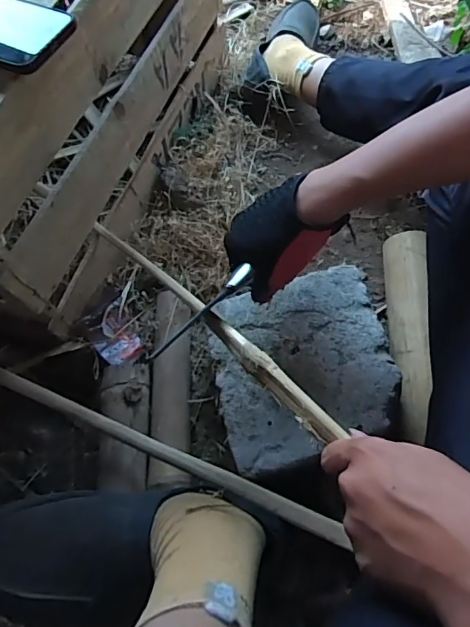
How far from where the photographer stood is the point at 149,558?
1.437ft

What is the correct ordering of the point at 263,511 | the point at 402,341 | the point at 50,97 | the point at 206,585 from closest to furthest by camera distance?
the point at 206,585 → the point at 50,97 → the point at 263,511 → the point at 402,341

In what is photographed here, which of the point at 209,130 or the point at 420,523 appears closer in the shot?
the point at 420,523

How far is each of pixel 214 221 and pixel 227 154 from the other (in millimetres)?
131

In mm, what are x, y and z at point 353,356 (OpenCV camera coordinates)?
(133, 41, 513)

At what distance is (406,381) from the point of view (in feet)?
1.754

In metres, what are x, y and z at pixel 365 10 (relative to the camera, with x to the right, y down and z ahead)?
(0.284, -0.663, 0.889)

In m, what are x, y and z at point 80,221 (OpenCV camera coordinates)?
(-0.178, -0.115, 0.559)

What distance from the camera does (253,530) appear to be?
1.512 ft

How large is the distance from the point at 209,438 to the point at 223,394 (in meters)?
0.116

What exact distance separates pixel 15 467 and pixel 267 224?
1.461 feet

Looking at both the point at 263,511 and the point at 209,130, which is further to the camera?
the point at 209,130

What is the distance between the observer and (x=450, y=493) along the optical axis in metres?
0.271

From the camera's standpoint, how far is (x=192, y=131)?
0.725m

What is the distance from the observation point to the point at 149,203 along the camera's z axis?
70.2cm

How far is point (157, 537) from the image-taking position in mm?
443

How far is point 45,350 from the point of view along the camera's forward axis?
63.9 centimetres

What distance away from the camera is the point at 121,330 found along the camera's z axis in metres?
0.638

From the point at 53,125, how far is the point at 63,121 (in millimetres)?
14

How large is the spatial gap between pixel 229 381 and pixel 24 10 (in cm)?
41.4

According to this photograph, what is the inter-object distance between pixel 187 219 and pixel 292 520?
1.340ft

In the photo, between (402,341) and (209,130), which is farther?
(209,130)

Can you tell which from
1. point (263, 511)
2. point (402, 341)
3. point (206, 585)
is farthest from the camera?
point (402, 341)
